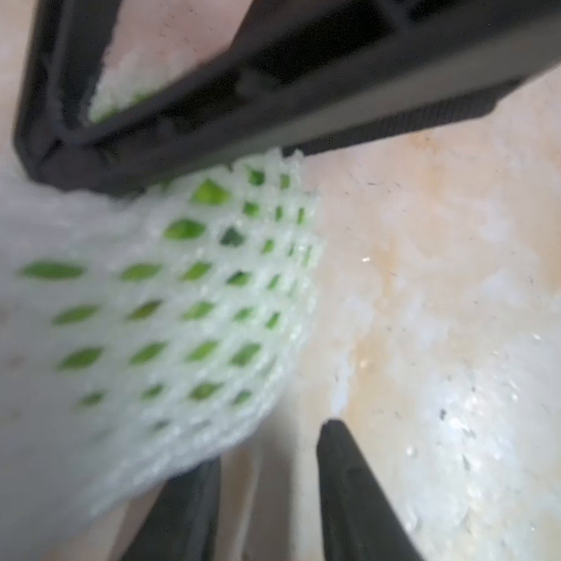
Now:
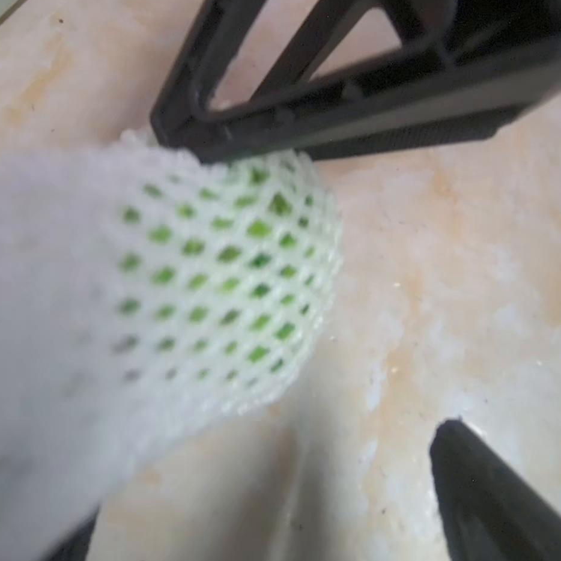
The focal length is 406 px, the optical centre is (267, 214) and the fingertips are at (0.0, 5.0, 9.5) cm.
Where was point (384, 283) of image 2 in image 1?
[351, 259]
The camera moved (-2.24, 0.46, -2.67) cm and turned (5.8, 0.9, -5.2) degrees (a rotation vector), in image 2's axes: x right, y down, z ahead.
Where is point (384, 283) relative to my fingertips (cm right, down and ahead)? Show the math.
Match in image 1: (351, 259)
Lens distortion: small
With the camera's turn undone = (351, 259) rotated by (-5.8, -0.9, 5.2) degrees = (339, 308)
Shift in x = 339 − 384 = -45 px
Pixels from centre = 339 − 267 = 72 px
Depth = (focal length × move right − pixels from centre × move ahead) ÷ shift = (406 × (-2.24) − 72 × (-2.67)) ÷ (-45) = (-909.44 − (-192.24)) ÷ (-45) = -717.2 ÷ (-45) = 15.9 cm
Right of the camera ≈ 4.6 cm
Down from the camera ≈ 2.5 cm
Offset = (right, down, depth) − fingertips = (4.6, 2.5, 15.9) − (0.0, 5.0, 9.5) = (4.6, -2.5, 6.4) cm
Between the fingers? no
